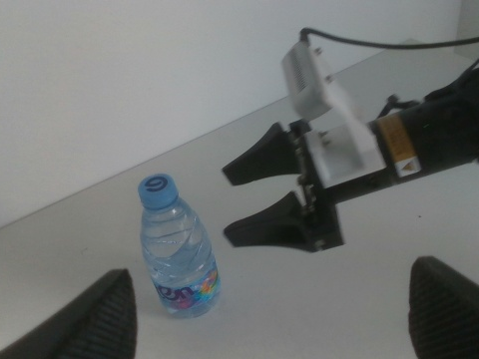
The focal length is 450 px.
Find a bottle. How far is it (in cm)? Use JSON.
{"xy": [175, 239], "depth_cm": 42.2}
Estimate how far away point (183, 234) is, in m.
0.425
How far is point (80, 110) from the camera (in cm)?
59.6
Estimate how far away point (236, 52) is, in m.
0.688
